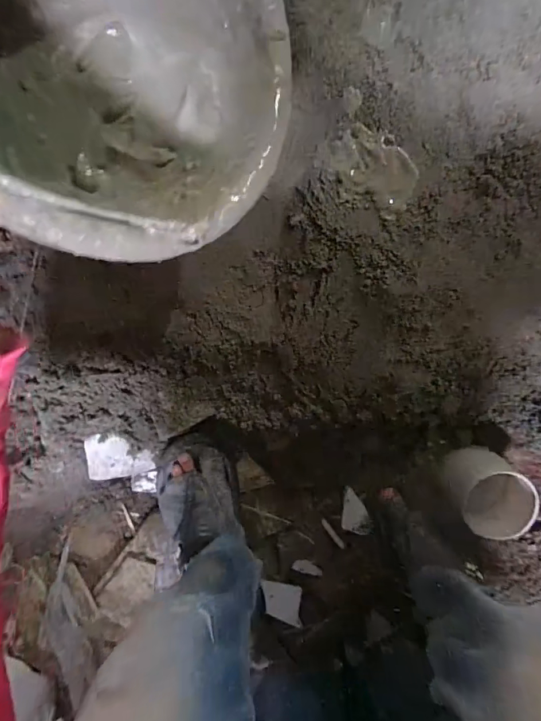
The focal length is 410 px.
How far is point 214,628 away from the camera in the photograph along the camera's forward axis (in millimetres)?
314

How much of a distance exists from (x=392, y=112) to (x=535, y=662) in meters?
0.463

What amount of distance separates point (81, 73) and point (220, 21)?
0.109m

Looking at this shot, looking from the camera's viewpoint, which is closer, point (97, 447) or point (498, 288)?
point (498, 288)

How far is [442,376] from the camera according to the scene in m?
0.466

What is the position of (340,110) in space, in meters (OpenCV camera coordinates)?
(0.073, -0.259, 0.424)

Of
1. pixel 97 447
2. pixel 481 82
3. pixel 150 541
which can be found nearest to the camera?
pixel 481 82

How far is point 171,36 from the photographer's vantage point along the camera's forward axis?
0.299m

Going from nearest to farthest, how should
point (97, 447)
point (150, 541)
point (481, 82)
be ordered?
point (481, 82), point (97, 447), point (150, 541)

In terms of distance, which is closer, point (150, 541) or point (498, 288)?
point (498, 288)

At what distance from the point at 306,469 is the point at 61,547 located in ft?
1.238

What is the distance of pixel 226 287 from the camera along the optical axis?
0.454 m

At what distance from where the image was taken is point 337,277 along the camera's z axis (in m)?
0.454

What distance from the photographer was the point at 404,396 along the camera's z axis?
474 millimetres

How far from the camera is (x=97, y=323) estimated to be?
0.473 metres

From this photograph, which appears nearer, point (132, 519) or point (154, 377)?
point (154, 377)

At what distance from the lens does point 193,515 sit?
1.749 feet

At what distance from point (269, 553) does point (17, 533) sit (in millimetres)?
369

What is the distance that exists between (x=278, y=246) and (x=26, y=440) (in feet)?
1.292

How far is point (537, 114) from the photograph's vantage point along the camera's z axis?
1.395 ft

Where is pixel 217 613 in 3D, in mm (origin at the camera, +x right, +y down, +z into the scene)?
(-42, 202, 326)

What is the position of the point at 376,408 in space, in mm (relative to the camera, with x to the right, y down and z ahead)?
(125, 57, 481)

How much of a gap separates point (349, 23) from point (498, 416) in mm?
481
